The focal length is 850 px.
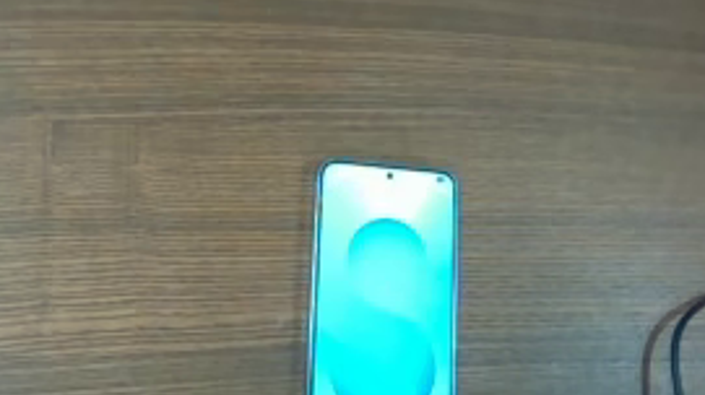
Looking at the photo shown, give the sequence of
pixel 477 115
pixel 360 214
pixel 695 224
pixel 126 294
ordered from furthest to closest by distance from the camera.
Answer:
pixel 695 224
pixel 477 115
pixel 360 214
pixel 126 294

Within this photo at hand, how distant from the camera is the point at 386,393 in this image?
15.44 inches

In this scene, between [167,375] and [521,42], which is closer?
[167,375]

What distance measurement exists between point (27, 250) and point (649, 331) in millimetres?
313

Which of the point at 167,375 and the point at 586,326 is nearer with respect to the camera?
the point at 167,375

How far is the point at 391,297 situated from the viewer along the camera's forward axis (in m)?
0.400

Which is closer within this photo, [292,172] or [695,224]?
[292,172]

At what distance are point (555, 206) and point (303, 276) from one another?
0.141m

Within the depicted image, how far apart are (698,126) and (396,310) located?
0.214 meters

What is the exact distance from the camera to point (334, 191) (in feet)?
1.311

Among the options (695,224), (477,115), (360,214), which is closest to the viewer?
(360,214)

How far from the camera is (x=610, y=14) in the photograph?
1.560 feet

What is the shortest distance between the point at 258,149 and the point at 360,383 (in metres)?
0.118

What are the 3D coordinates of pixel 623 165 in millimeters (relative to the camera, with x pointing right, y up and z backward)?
(145, 18, -463)

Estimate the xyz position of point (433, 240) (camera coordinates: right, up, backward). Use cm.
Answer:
(3.8, -2.0, -41.1)

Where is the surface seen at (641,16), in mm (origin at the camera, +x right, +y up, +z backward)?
(162, 102, -482)

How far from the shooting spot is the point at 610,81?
1.535 feet

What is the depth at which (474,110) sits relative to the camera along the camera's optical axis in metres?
0.439

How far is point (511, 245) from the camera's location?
0.433 meters

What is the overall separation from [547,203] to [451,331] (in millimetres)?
88

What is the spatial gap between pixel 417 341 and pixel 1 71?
0.227 metres

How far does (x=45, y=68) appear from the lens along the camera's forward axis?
37.2 cm

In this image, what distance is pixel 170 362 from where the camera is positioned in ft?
1.217
